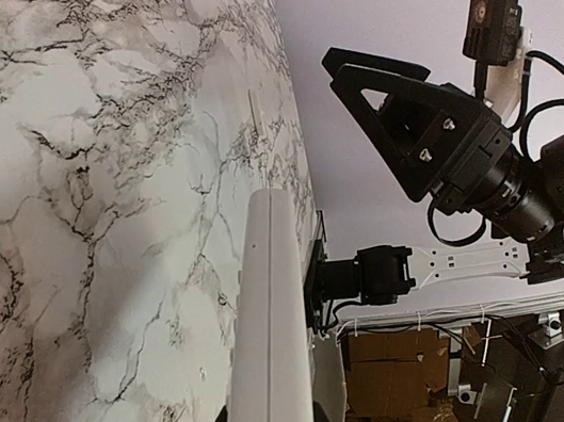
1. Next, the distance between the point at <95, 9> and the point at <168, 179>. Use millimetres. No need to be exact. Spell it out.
ninety-two millimetres
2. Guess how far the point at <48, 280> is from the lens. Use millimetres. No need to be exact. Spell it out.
ninety-four millimetres
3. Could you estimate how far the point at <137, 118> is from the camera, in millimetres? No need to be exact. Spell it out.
one hundred fifty-four millimetres
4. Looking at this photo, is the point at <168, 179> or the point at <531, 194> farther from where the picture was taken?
the point at <531, 194>
